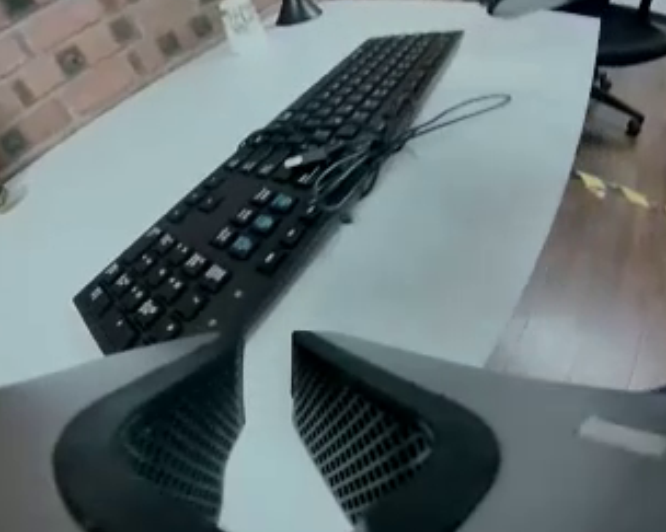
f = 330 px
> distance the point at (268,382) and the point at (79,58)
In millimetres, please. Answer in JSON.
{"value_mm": 549}
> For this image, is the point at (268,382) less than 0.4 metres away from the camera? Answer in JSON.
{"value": true}
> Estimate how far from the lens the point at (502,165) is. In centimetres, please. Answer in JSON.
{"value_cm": 23.5}
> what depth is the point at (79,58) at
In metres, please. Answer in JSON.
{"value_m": 0.351}
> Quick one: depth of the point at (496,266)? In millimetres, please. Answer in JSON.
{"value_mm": 196}
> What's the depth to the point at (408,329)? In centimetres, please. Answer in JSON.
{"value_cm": 18.5}
